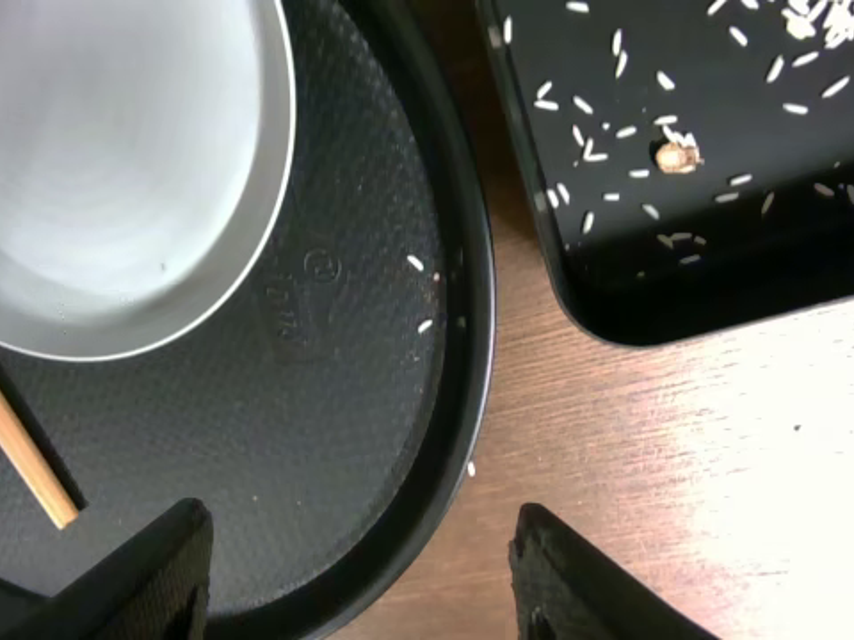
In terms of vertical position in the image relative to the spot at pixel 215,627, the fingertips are further up.
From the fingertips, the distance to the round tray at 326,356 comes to 13.1 cm.
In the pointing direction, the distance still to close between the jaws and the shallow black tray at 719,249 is 11.0 cm.
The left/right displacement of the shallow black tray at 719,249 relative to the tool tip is 11.8 cm right.
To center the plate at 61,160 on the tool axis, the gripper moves 11.4 cm left and 3.5 cm up.
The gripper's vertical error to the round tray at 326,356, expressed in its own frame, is 3.5 cm down.
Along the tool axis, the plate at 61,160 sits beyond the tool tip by 15.0 cm.
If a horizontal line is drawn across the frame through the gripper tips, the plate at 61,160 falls above it.
